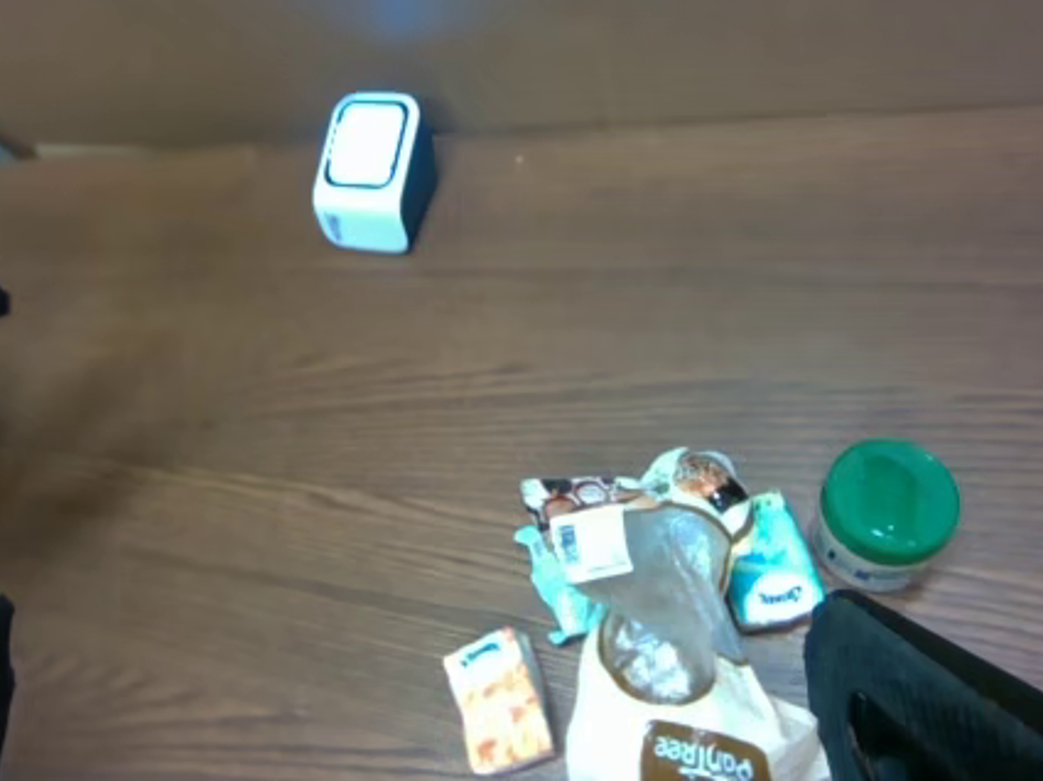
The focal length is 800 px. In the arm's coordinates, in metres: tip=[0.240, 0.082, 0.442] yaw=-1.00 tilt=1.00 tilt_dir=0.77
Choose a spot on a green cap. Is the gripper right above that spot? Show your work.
Green cap: pixel (889, 489)
Where the gripper would land: (653, 772)
Error right in the picture ~ 0.148 m
Error up in the picture ~ 0.132 m
Picture right, in the arm's axes = (cos(yaw), sin(yaw)) = (cos(-1.00), sin(-1.00)) = (0.540, -0.841)
Picture up, in the arm's axes = (-sin(yaw), cos(yaw)) = (0.841, 0.540)
Move = error right * picture right + error up * picture up = 0.148 * (0.540, -0.841) + 0.132 * (0.841, 0.540) = (0.191, -0.053) m
New position = tip + move = (0.240, 0.082) + (0.191, -0.053) = (0.431, 0.029) m
Length of the move = sqrt(0.191**2 + (-0.053)**2) = 0.198 m
Lined up (within 0.02 m)? 0.198 >= 0.02, so no
